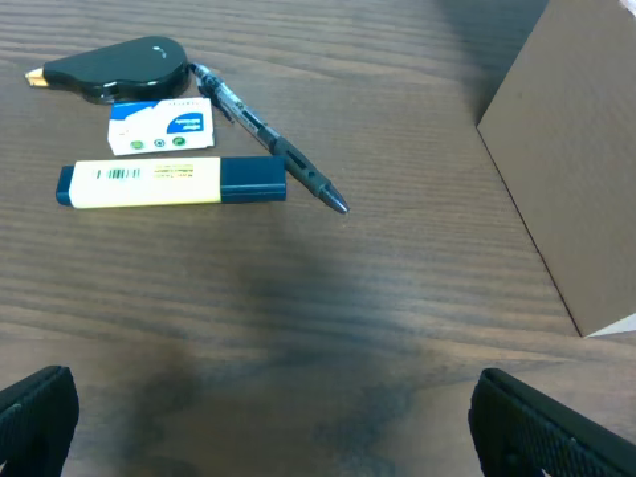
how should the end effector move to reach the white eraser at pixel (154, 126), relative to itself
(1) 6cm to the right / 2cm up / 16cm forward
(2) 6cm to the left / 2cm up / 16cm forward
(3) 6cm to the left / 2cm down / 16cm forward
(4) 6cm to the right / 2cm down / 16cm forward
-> 2
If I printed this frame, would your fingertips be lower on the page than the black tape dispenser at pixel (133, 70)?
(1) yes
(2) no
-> 1
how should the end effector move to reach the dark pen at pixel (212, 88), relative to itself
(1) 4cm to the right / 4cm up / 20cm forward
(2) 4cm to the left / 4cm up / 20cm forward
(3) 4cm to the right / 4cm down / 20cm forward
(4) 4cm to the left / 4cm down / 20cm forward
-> 2
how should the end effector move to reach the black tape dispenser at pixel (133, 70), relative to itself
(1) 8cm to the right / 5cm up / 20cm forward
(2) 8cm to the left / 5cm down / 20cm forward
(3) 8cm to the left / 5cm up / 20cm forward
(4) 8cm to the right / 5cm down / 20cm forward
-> 3
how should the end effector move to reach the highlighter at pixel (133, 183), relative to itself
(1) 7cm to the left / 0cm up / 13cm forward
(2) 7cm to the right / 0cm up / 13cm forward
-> 1
